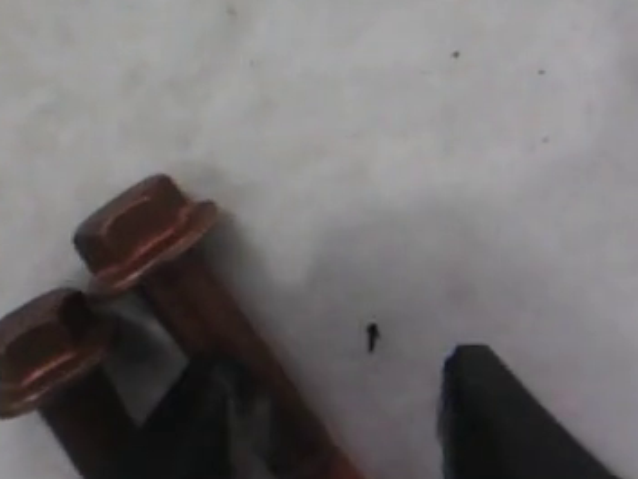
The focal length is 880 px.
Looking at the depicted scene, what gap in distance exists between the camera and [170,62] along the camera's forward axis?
12.0cm

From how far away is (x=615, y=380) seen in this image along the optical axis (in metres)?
0.133

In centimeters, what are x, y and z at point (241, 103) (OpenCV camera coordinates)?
(-1.1, -1.9, 12.2)

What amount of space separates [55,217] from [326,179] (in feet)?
0.127

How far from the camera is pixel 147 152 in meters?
0.123

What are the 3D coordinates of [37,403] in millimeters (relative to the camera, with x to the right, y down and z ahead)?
(-36, 21, 115)

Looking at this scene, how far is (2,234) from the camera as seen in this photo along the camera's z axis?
4.96 inches

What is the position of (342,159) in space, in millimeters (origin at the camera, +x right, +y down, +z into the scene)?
(3, -11, 124)

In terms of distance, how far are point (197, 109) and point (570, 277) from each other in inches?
2.30

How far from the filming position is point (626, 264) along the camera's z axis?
0.128m

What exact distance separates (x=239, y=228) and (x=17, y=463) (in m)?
0.048

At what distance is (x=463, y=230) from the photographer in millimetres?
127

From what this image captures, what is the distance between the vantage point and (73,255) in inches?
5.00

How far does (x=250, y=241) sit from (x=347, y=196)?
0.015m

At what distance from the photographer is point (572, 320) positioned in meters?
0.131

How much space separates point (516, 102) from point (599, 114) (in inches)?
0.47

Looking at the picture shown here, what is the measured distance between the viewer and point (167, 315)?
0.119m

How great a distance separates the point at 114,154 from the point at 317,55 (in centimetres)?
3.2
